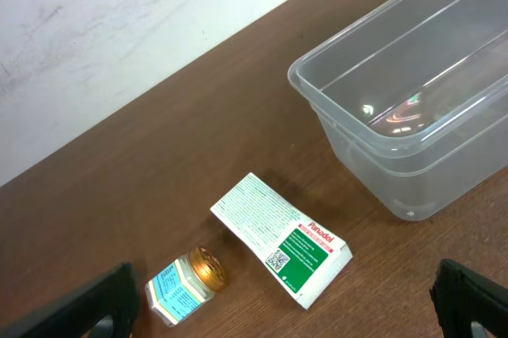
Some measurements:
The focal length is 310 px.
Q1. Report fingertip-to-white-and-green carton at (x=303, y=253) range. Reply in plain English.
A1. Around 12.0 cm to the white-and-green carton at (x=303, y=253).

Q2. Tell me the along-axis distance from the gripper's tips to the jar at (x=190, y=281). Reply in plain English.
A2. I'd say 9.4 cm.

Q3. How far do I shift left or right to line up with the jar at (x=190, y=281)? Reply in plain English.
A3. Around 7.2 cm to the left.

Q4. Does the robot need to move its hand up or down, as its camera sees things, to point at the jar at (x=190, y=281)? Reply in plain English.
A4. Go down to aim at the jar at (x=190, y=281).

